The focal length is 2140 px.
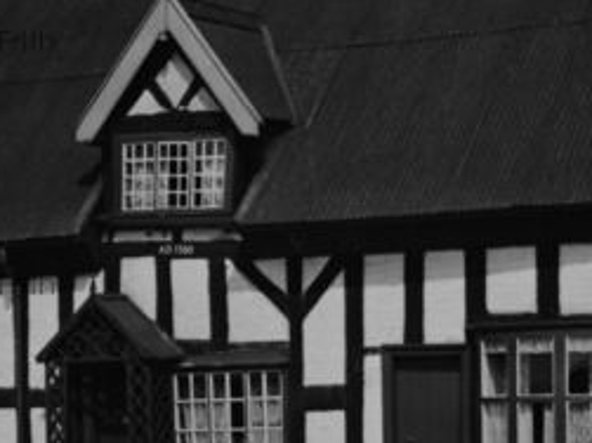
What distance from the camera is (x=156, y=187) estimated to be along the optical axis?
81.5ft

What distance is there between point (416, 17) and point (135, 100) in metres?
3.61

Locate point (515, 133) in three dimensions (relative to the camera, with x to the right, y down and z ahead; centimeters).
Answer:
(240, -97, 2332)

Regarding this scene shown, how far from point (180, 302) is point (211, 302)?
0.42 m

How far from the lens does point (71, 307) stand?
83.1ft

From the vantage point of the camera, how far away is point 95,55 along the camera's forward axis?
92.1 ft

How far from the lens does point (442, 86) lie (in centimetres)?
2468

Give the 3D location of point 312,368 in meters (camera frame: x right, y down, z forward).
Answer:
(0.18, 1.64, 23.76)

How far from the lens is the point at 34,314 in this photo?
84.2 feet

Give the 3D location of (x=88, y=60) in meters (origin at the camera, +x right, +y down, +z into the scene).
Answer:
(-2.71, -2.11, 28.06)

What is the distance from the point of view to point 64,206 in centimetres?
2549

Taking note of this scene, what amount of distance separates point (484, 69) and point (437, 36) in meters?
1.11

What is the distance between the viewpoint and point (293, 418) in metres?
23.8

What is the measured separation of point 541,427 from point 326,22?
6670mm

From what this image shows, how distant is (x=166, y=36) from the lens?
80.7ft

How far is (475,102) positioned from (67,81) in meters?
6.27

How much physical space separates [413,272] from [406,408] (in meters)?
1.49

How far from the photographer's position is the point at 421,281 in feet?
75.9
